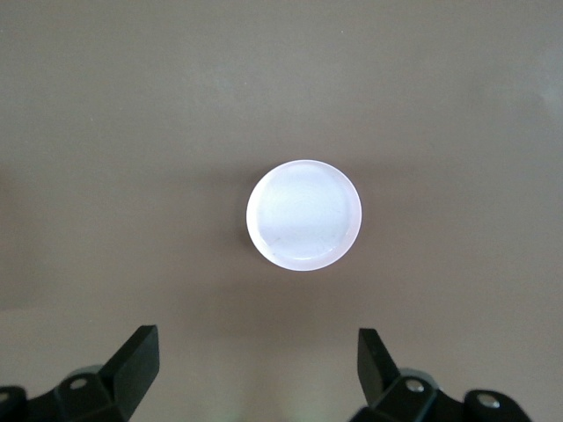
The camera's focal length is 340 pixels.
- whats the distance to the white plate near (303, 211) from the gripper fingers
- I'd put it at 40.4 cm.
